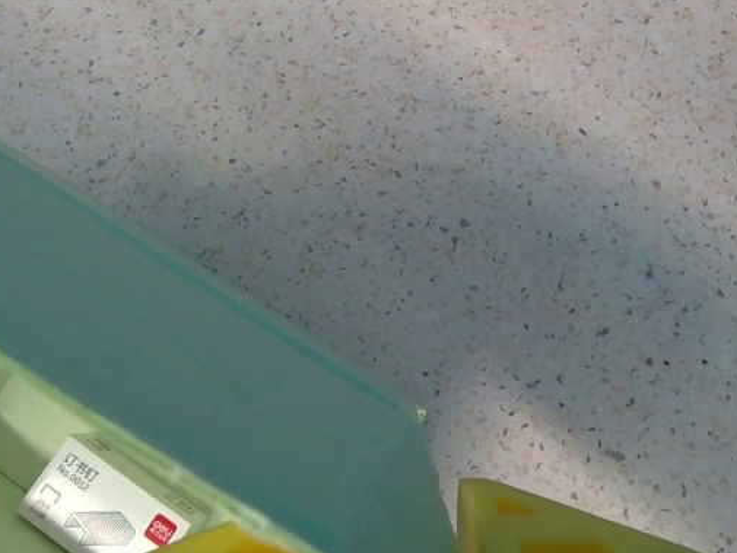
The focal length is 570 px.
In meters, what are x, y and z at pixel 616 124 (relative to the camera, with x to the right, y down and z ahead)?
(0.112, -0.068, 0.251)

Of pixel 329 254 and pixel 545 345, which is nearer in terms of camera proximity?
pixel 545 345

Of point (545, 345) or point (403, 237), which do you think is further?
point (403, 237)

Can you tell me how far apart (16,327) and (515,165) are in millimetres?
219

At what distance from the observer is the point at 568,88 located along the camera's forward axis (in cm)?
26.1

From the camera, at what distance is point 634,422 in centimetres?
20.6

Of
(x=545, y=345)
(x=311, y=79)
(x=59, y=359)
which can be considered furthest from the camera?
(x=311, y=79)

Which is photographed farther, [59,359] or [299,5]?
[299,5]

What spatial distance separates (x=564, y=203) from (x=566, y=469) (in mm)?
109

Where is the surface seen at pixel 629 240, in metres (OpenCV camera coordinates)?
(0.109, -0.015, 0.231)

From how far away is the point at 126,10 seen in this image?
30.9 cm

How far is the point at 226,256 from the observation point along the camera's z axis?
0.25 meters

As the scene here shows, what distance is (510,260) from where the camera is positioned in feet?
0.77

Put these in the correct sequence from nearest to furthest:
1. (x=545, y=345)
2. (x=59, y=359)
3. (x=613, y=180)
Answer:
(x=59, y=359)
(x=545, y=345)
(x=613, y=180)

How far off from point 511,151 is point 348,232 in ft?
0.27

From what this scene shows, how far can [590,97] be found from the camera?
258 millimetres

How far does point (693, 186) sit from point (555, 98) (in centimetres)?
7.3

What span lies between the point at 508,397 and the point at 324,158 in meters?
0.13

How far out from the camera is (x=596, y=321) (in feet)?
0.72

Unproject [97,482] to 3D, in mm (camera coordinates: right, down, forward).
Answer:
(-93, 71, 199)

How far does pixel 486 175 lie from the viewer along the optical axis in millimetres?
250

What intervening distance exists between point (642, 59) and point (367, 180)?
14.3cm

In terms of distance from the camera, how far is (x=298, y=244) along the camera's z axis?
0.25m
